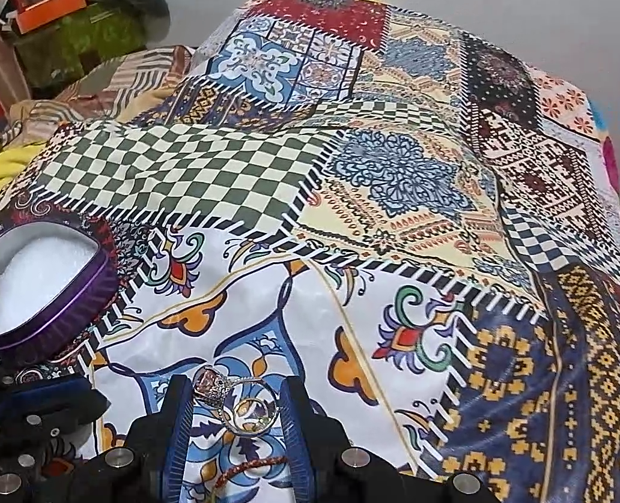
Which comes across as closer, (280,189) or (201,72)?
(280,189)

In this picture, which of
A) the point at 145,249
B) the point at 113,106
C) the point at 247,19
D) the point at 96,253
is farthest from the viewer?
the point at 113,106

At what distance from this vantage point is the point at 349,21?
0.578m

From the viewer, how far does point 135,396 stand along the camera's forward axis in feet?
0.545

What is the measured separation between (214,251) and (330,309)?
0.246ft

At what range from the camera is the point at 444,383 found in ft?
0.575

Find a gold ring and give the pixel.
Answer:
(256,409)

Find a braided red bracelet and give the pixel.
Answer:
(243, 491)

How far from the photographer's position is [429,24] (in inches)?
23.17

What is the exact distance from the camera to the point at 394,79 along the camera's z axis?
19.93 inches

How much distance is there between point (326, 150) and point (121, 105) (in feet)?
2.488

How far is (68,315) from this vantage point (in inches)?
7.00

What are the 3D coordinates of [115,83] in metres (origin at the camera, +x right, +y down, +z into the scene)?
(-0.511, -0.492, 0.861)

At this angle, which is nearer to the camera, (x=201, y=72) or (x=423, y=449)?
(x=423, y=449)

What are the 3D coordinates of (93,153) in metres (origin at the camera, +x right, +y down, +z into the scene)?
(-0.188, -0.095, 0.285)

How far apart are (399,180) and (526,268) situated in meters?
0.119

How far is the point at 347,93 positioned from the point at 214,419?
46.6 centimetres

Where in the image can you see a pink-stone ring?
(210, 380)

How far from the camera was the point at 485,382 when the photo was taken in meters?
0.174

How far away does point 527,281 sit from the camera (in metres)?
0.220

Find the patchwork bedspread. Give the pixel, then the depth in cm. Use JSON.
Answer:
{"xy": [423, 236], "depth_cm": 23.8}
